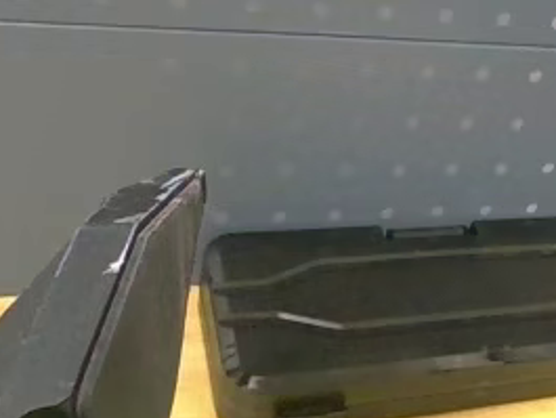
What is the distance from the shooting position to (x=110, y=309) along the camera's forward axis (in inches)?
3.67

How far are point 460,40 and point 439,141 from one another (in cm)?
5.0

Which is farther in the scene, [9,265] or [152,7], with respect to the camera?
[9,265]

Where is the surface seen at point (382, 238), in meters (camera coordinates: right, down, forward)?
(0.048, 0.013, 0.374)

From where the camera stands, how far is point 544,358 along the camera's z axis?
1.124 ft

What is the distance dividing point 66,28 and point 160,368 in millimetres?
201

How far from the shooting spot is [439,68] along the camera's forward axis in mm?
325

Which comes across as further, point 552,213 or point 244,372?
point 552,213

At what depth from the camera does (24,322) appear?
0.298ft

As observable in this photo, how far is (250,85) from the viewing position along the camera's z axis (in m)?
0.31

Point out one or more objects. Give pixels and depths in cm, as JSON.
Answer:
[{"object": "black case", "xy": [431, 309], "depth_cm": 34.6}]

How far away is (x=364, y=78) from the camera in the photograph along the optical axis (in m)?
0.32

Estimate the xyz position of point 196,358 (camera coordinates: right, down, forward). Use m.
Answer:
(-0.033, 0.062, 0.355)

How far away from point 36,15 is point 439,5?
0.14 metres

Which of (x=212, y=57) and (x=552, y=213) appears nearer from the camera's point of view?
(x=212, y=57)

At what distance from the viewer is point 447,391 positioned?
1.113 ft

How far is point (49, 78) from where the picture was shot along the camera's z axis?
0.965 feet

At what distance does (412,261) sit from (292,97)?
3.80 inches
